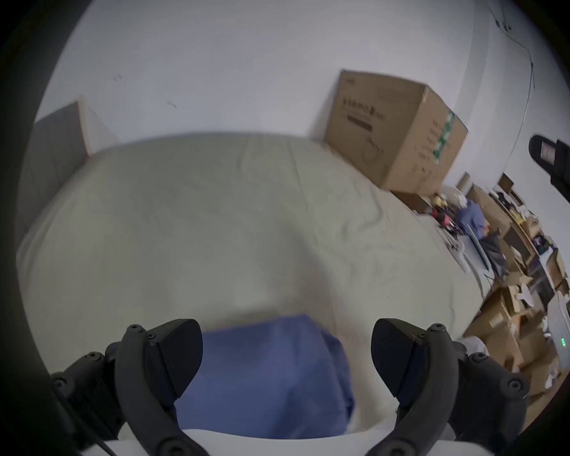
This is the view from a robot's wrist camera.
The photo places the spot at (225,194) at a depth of 45.8 cm.
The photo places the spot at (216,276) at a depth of 28.9 cm.
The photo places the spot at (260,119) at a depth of 92.7 cm.
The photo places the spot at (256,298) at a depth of 27.5 cm.
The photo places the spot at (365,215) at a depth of 51.9 cm.
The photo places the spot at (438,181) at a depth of 78.9 cm.
